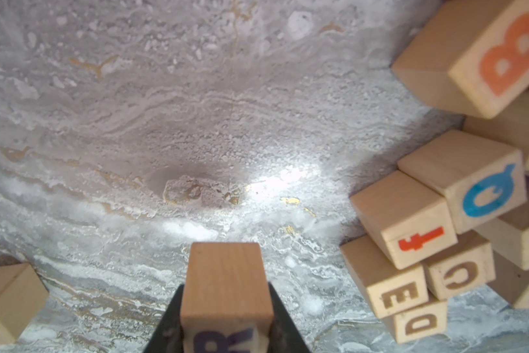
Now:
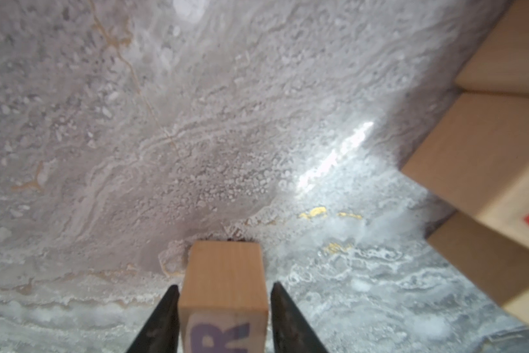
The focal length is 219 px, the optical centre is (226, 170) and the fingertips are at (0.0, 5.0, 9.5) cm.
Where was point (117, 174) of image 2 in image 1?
[176, 103]
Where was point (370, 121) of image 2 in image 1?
[350, 160]
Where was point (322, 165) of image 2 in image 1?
[312, 173]
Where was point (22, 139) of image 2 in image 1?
[112, 27]
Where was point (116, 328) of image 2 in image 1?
[86, 228]
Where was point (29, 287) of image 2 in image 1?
[20, 155]
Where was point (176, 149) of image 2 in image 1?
[231, 110]
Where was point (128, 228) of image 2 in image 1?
[157, 149]
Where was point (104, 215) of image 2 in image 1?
[143, 128]
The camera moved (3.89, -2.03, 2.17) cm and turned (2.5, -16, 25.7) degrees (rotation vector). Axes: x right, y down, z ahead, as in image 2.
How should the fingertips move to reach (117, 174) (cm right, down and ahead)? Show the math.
Match in image 1: (176, 103)
Lens distortion: small
Without the rotation = (176, 103) rotated by (-2.5, 16, -25.7) degrees = (216, 129)
Parallax in x = 216 - 117 = 99 px
Pixels from centre = 216 - 226 = -10 px
Depth = (focal length * move right - pixels from centre * move ahead) / parallax = (219 * 3.89 - (-10) * 2.17) / 99 = (851.91 - (-21.7)) / 99 = 873.61 / 99 = 8.8 cm
Right of the camera = (x - centre x) * depth / focal length = (117 - 226) * 8.8 / 219 = -4.4 cm
Down from the camera = (y - centre y) * depth / focal length = (174 - 170) * 8.8 / 219 = 0.2 cm
From the fingertips = (right, down, depth) - fingertips = (-4.4, 0.2, 8.8) - (0.0, 5.0, 9.5) = (-4.4, -4.8, -0.7) cm
Is that point where the fingertips would close? no
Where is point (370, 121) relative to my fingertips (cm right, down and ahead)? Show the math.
Match in image 1: (350, 160)
Lens distortion: small
Without the rotation = (350, 160) rotated by (-2.5, 16, -25.7) degrees = (425, 88)
Parallax in x = 425 - 370 = 55 px
Pixels from centre = 425 - 226 = 199 px
Depth = (focal length * move right - pixels from centre * move ahead) / parallax = (219 * 3.89 - 199 * 2.17) / 55 = (851.91 - 431.83) / 55 = 420.08 / 55 = 7.6 cm
Right of the camera = (x - centre x) * depth / focal length = (370 - 226) * 7.6 / 219 = 5.0 cm
Down from the camera = (y - centre y) * depth / focal length = (121 - 170) * 7.6 / 219 = -1.7 cm
From the fingertips = (right, down, depth) - fingertips = (5.0, -1.7, 7.6) - (0.0, 5.0, 9.5) = (5.0, -6.7, -1.9) cm
Is that point where the fingertips would close? no
